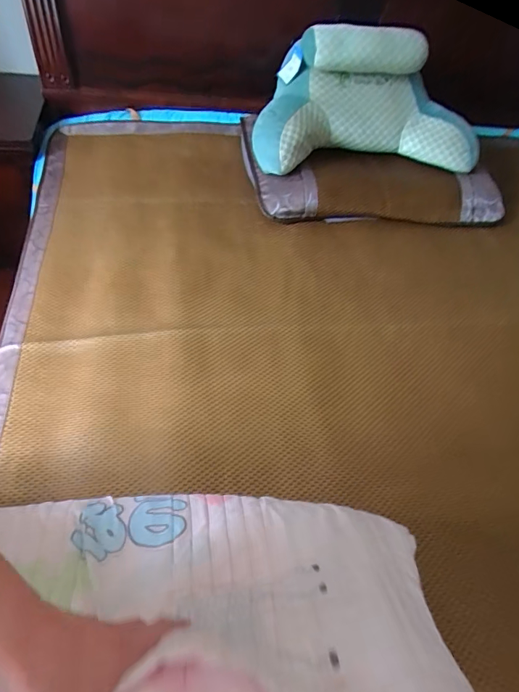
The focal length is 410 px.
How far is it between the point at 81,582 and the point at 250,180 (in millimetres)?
929

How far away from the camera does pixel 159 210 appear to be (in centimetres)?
104.2

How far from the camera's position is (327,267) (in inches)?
36.83

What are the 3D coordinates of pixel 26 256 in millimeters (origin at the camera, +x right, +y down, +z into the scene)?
(-518, -199, 902)

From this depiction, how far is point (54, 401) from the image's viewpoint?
0.721 m

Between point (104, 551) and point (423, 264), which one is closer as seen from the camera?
point (104, 551)

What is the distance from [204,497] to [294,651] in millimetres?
242

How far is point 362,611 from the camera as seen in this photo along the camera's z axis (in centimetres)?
37.4

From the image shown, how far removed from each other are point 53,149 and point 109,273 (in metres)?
0.457

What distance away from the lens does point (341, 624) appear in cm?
35.9

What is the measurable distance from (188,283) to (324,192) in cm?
44.0

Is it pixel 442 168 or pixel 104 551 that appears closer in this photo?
pixel 104 551

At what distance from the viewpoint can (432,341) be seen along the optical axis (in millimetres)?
857

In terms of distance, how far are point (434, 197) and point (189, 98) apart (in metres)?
0.788

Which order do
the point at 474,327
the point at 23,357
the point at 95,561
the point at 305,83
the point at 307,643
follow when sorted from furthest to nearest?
1. the point at 305,83
2. the point at 474,327
3. the point at 23,357
4. the point at 95,561
5. the point at 307,643

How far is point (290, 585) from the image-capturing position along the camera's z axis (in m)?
0.419

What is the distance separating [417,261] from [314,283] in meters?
0.267

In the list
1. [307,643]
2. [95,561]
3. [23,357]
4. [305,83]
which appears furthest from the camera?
[305,83]

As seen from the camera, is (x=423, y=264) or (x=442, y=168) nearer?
(x=423, y=264)

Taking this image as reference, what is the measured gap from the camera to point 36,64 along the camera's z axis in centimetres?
110.8

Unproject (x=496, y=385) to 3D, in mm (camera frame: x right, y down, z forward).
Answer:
(485, 81, 829)

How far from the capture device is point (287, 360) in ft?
2.719

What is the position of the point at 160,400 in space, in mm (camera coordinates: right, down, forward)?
(-182, 99, 746)
